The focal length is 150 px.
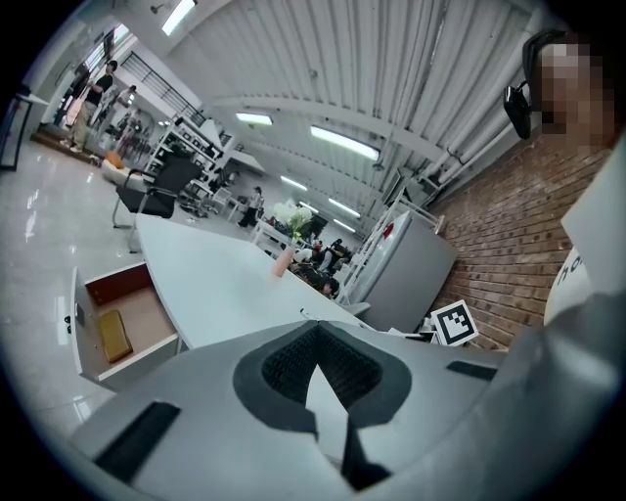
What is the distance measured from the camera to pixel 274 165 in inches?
186.90

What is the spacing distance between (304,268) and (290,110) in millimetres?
2901

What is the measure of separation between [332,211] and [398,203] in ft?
10.46

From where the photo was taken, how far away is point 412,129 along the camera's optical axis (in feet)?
5.00

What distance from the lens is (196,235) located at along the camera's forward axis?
451 mm

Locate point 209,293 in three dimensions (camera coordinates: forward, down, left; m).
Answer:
(0.262, 0.094, 0.219)

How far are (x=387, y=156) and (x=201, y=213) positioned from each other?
434.9cm

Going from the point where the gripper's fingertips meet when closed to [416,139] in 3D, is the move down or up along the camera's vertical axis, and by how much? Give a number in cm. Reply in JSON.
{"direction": "up", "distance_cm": 154.7}

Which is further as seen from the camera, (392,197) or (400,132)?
(392,197)

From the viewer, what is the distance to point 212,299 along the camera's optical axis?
0.826ft

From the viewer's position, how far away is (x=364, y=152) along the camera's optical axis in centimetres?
201.3

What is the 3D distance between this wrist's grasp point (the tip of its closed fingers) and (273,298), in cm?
34.1

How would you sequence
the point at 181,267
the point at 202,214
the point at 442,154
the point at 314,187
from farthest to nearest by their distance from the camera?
the point at 314,187, the point at 202,214, the point at 442,154, the point at 181,267

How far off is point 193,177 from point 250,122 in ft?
9.51

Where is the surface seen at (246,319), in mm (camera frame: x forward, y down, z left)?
(266, 144, 138)

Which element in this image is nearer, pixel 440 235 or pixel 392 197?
pixel 440 235

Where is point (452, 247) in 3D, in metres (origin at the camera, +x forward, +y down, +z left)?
(0.959, -0.006, -1.110)

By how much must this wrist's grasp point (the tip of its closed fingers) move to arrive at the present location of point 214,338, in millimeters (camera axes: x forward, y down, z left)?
(70, 84, 162)

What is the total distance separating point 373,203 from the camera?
4.02 m

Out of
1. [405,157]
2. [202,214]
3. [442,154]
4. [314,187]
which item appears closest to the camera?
[442,154]

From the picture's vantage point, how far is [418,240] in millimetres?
1014

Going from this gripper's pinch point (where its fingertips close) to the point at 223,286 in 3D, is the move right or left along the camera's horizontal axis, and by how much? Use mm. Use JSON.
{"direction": "left", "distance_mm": 228}

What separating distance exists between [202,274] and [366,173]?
372.9cm

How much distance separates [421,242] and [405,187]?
161.1 centimetres

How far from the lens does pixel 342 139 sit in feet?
6.58

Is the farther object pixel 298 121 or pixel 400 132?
pixel 298 121

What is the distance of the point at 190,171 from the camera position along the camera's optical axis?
3.903 ft
